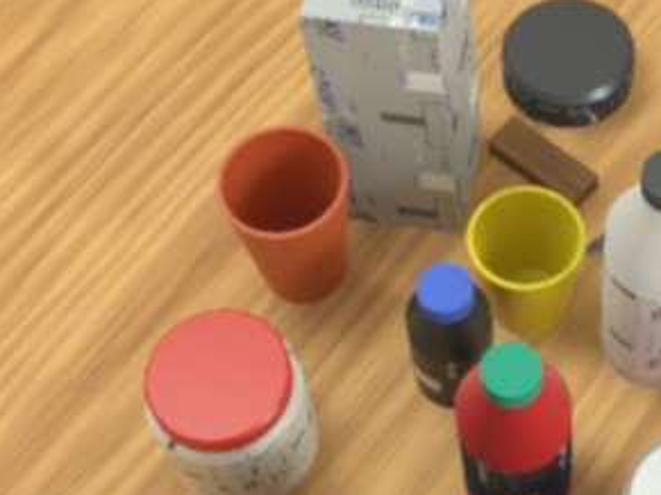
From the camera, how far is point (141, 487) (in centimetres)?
95.6

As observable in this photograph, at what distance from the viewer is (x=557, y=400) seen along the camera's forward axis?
2.702ft

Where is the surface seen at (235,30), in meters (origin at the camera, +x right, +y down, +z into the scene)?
(-0.064, -0.147, 1.108)

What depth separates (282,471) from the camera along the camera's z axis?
2.991 ft

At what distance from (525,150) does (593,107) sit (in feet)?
0.167

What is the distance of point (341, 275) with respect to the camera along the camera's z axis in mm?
995

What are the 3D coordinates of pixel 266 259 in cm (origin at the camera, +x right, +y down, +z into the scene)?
(-3.6, 0.7, 94.2)

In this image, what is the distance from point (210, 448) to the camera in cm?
86.6

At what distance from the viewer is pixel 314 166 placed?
0.962 meters

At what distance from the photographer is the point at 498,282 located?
2.959 ft

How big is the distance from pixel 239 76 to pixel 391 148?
7.37 inches

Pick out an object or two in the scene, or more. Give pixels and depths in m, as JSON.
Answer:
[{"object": "can", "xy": [569, 62], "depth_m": 1.021}, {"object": "block", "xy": [541, 162], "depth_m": 1.011}]

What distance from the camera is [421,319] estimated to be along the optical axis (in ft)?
2.910
